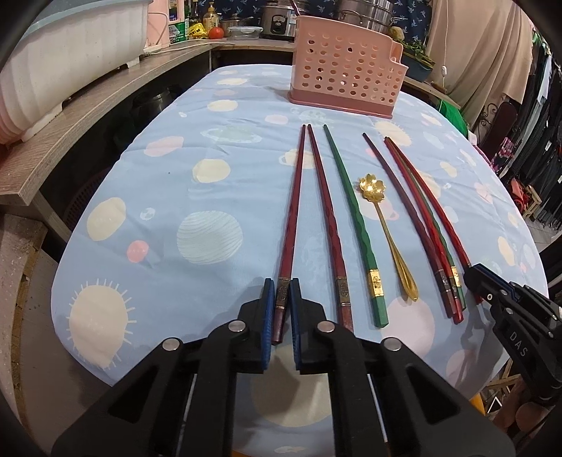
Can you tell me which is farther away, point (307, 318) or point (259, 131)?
Point (259, 131) is further away.
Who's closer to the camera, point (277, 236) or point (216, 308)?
Point (216, 308), it seems.
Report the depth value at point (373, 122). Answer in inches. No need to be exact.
Roughly 11 inches.
